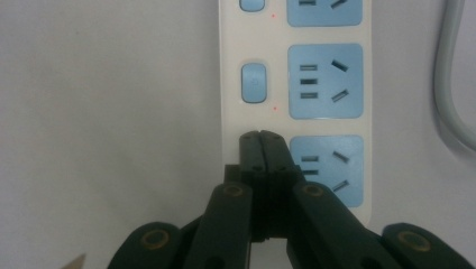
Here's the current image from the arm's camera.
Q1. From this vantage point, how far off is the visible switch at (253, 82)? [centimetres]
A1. I'd estimate 11.3 centimetres.

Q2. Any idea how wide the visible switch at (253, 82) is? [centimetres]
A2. About 1.1 centimetres, judging by the image.

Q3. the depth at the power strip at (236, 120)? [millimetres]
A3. About 114 millimetres from the camera.

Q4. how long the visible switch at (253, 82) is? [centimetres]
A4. It's about 1.8 centimetres long.

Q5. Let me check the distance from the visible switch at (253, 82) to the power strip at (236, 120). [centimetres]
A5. They're about 1.9 centimetres apart.

